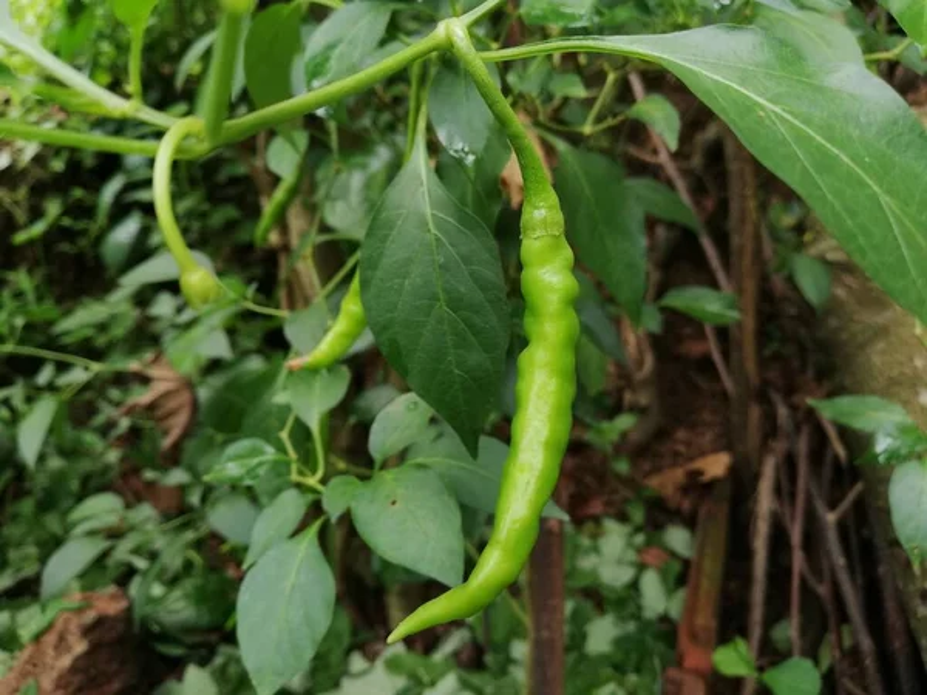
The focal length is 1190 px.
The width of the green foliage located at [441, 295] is 0.035 m.
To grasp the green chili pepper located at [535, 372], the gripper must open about 0.012 m.
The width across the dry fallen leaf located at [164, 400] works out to 0.039 m.
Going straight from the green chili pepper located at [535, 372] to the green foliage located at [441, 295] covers 0.034 m.
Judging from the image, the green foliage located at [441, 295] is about 0.080 m long.
